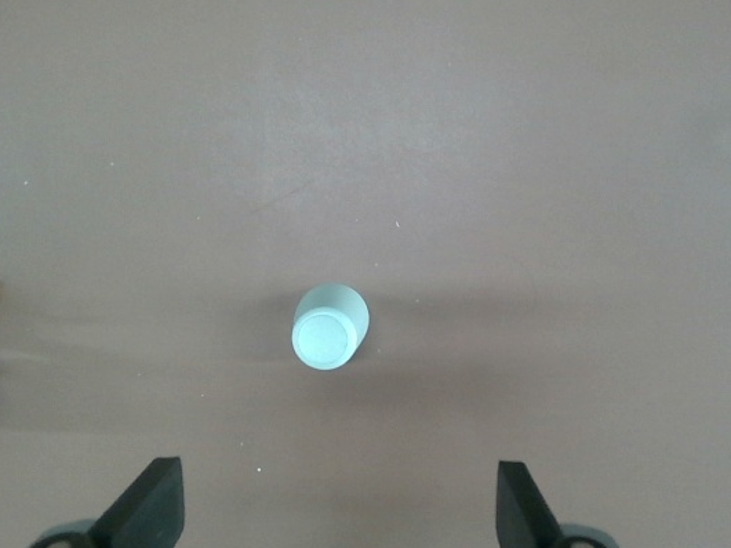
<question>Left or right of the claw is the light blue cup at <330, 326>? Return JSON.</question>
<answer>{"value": "left"}</answer>
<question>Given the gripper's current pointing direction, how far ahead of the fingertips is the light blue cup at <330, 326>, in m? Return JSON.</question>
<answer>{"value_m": 0.290}</answer>
